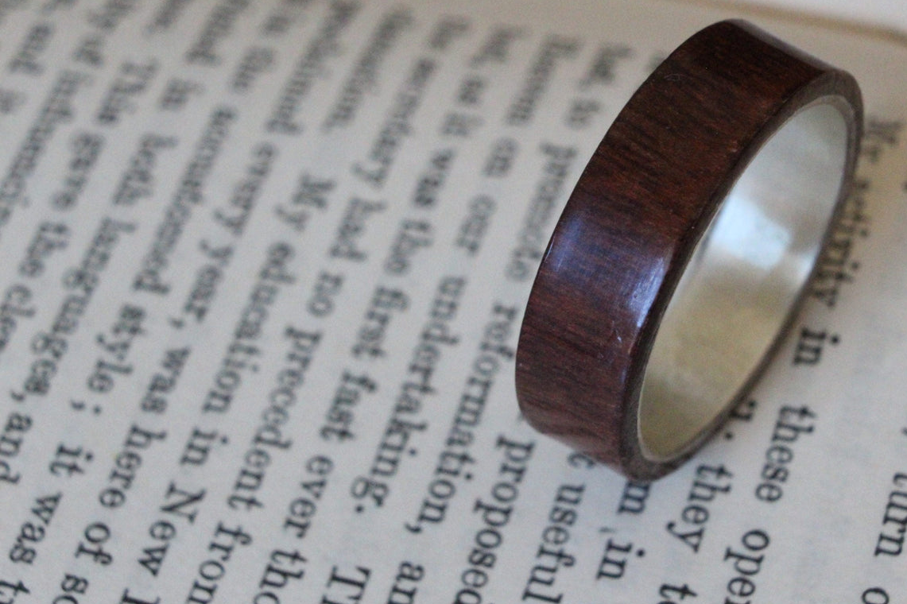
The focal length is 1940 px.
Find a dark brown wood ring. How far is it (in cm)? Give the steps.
Pixel: (680, 227)
Opposite edges: (577, 447), (787, 48)
Span in the image = √((787 - 577)² + (447 - 48)²) = 451 px
Physical span ≈ 2.1 cm
Depth = focal length × physical span / span in the image = 1940 × 2.1 / 451 = 9.0 cm
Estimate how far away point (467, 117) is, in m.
0.114
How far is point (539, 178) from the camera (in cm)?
11.1
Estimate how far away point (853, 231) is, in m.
0.108
